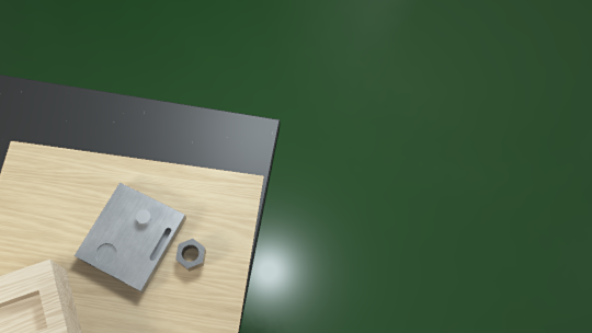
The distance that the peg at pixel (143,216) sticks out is 1.1 cm.
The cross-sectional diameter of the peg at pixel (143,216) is 2.1 cm.
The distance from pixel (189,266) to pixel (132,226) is 10.4 cm.
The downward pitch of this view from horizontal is 67 degrees.
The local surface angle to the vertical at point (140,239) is 90 degrees.
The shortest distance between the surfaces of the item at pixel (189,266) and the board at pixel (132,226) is 1.3 cm.
